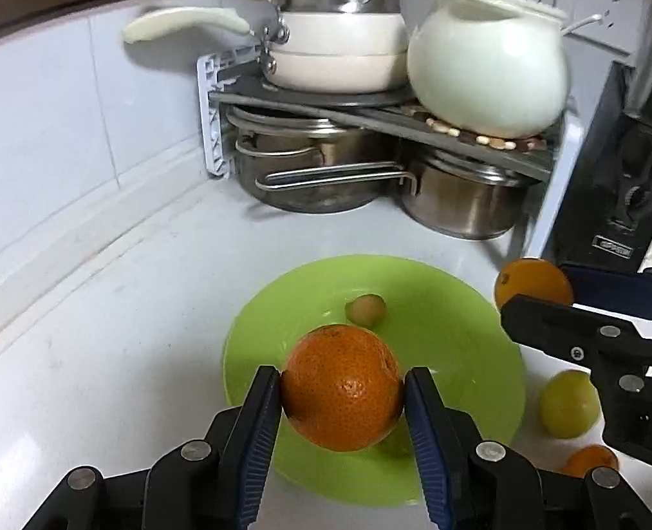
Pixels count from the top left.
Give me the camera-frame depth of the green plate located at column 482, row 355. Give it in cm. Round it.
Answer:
28 centimetres.
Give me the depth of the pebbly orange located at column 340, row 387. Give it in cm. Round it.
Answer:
11 centimetres.
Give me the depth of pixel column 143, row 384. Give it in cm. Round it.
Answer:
27 centimetres.
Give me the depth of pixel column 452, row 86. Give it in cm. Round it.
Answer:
29 centimetres.
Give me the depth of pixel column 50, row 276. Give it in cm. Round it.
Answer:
34 centimetres.
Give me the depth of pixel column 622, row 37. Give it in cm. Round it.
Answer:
31 centimetres.
